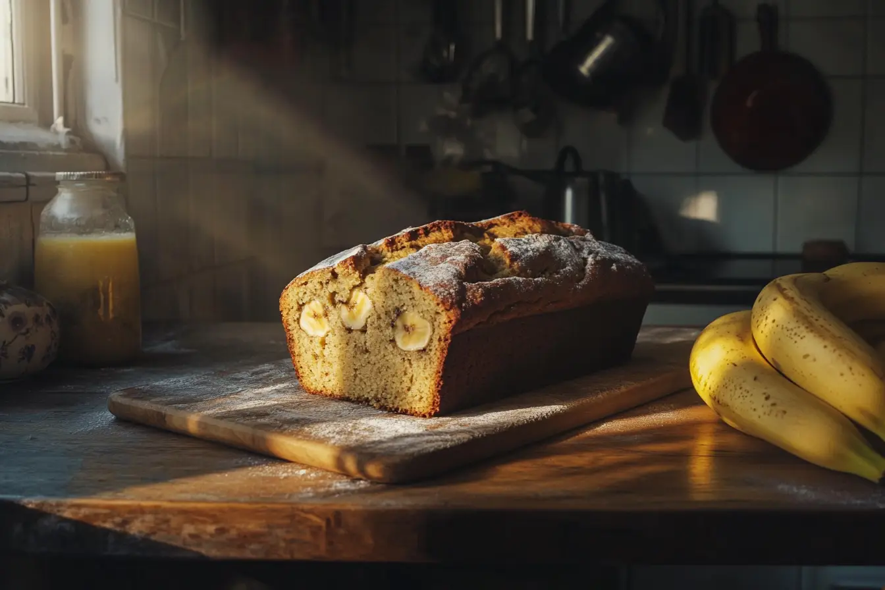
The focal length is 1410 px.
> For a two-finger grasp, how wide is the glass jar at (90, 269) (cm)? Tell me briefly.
Probably around 7.1 cm.
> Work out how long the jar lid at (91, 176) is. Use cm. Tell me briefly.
4.7 cm.
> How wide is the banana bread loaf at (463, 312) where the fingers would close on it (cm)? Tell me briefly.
11.4 cm or so.
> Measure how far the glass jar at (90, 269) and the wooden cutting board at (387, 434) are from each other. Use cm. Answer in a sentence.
That's roughly 29.9 cm.
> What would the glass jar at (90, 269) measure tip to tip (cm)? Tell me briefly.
Around 13.4 cm, longest side.
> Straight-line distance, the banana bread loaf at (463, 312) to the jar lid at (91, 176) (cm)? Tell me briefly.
Roughly 29.5 cm in a straight line.
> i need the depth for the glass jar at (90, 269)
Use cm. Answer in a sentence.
The glass jar at (90, 269) sits about 97.3 cm away.
